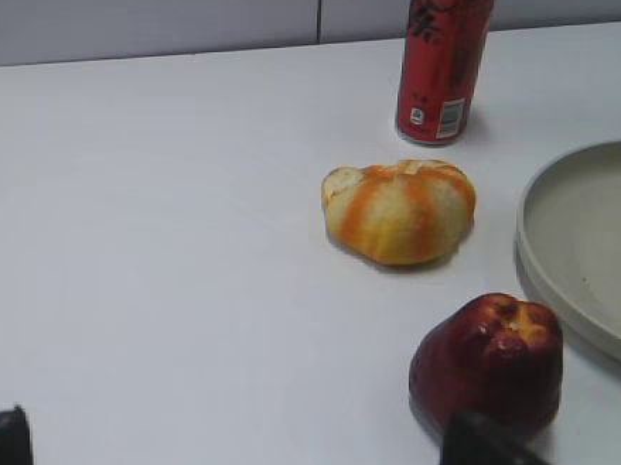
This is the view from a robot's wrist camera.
Turning the photo upside down by flipping it top to bottom, on which side would the apple appear, left or right?
right

To approach the apple, should a gripper at the image's centre head left or right in the picture?
right

